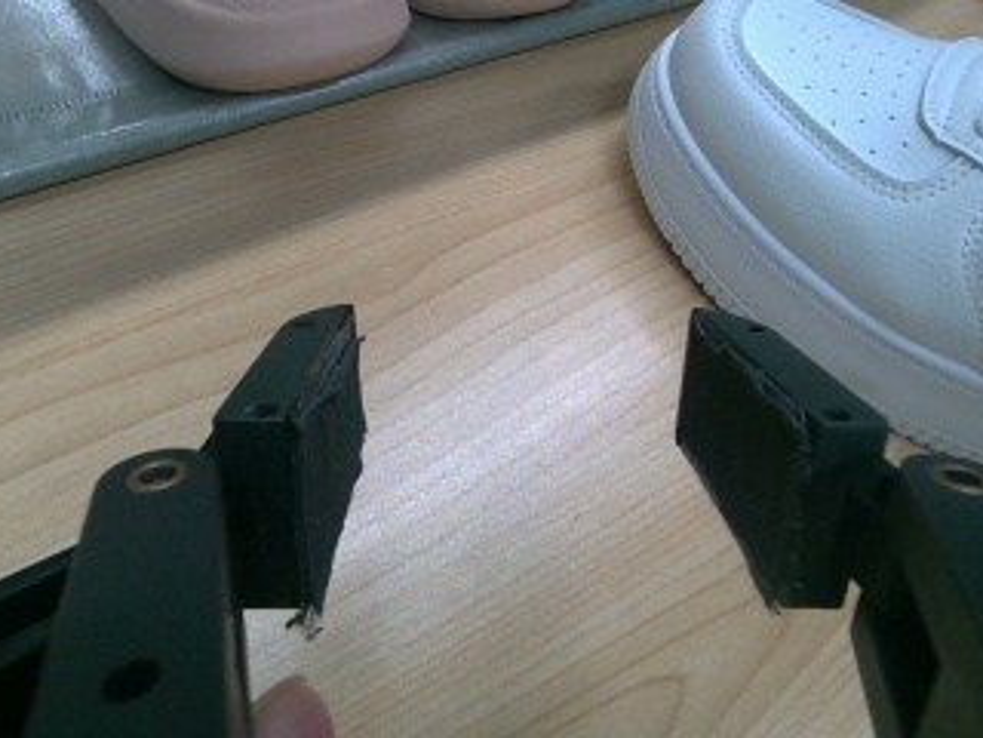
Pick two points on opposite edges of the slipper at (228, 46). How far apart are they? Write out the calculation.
True span ≈ 7.9 cm
Opposite edges: (136, 46), (397, 46)
Span in pixels = 397 − 136 = 261 px
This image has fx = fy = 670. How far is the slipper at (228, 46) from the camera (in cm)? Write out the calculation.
Distance from the camera = focal length × true span ÷ span in pixels = 670 × 7.9 ÷ 261 = 20.3 cm
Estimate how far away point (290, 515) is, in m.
0.079
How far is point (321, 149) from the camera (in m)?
0.213
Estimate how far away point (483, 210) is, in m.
0.212
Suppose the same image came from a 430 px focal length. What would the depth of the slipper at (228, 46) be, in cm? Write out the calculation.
Distance from the camera = focal length × true span ÷ span in pixels = 430 × 7.9 ÷ 261 = 13.0 cm
